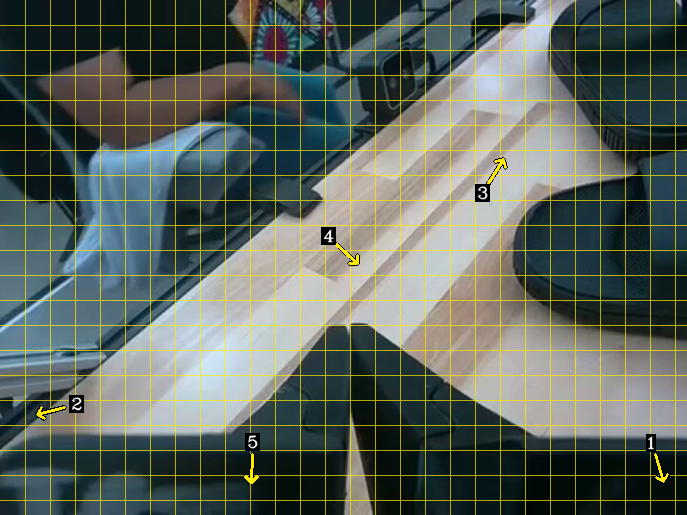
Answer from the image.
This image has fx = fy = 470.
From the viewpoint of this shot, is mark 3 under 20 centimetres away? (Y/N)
N.

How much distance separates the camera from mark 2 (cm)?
Around 25.1 centimetres.

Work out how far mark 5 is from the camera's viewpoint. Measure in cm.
Around 3.6 centimetres.

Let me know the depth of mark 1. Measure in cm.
Around 3.9 centimetres.

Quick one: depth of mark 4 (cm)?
Around 29.2 centimetres.

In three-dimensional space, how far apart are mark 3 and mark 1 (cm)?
Around 32.6 centimetres.

